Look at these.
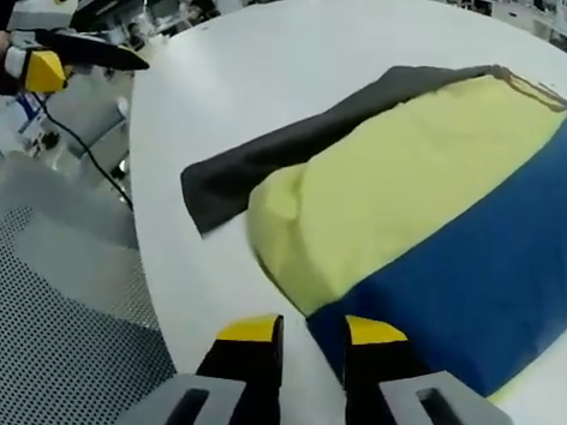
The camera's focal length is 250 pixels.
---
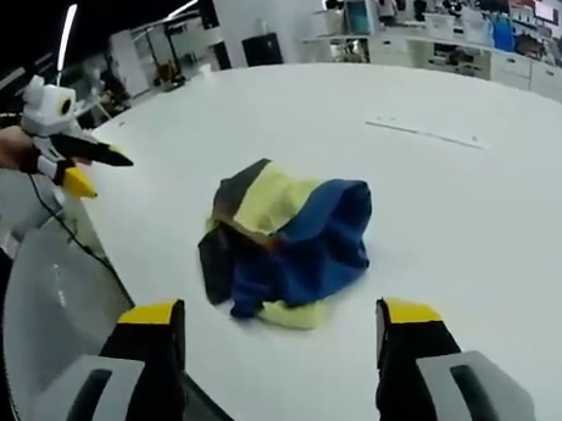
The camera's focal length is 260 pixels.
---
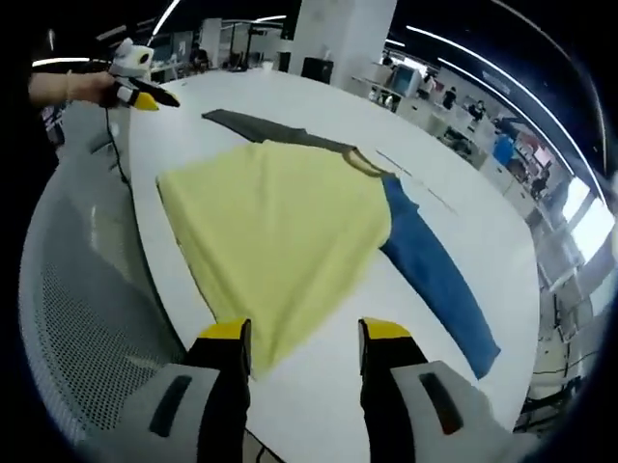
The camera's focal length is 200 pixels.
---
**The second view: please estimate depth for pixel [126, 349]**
6.5 cm

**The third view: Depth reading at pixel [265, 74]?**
114.5 cm

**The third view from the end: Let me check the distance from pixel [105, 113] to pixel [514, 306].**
182.5 cm

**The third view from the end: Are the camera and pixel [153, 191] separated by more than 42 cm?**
no

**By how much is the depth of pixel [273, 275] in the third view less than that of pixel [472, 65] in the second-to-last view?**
268.2 cm

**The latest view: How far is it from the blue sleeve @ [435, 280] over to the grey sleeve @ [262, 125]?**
53.8 cm

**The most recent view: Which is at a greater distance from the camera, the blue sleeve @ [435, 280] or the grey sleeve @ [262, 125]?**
the grey sleeve

